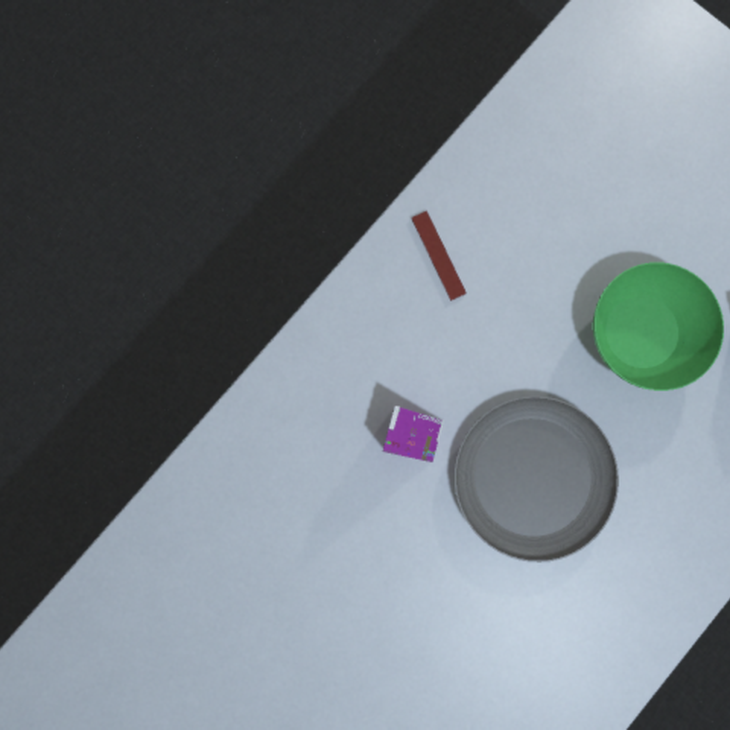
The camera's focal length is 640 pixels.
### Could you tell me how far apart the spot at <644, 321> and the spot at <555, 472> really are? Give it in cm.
20.9

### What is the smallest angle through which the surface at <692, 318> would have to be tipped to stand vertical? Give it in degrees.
40

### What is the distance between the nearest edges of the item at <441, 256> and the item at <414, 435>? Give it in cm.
14.0

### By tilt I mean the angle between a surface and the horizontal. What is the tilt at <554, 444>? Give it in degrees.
0

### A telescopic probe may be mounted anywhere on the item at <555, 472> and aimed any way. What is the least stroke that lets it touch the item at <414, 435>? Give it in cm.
2.9

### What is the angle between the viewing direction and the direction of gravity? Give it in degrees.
5

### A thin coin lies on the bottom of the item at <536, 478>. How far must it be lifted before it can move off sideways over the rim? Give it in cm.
1.9

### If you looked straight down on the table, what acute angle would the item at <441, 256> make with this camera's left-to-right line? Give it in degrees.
65

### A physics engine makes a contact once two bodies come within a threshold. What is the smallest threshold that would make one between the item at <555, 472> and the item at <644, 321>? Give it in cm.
5.6

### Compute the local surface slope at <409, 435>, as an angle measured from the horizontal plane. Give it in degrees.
49

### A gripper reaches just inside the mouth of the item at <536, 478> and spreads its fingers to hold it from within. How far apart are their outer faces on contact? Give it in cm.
18.4

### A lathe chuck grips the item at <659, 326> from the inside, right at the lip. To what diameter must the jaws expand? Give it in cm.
14.2

